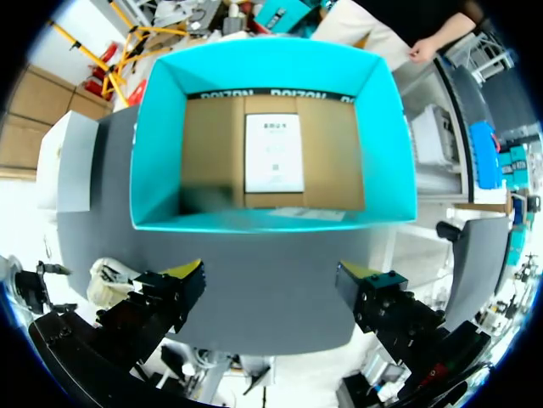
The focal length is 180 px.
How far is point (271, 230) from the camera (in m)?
0.19
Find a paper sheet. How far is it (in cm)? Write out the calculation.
Pixel: (273, 153)
Endpoints: (245, 154), (302, 152)
Span in pixels = √((302 − 245)² + (154 − 152)²) = 57 px
Real span ≈ 11.2 cm
Depth = focal length × real span / span in pixels = 180 × 11.2 / 57 = 35.4 cm
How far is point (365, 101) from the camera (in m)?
0.29
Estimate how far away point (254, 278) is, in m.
0.35
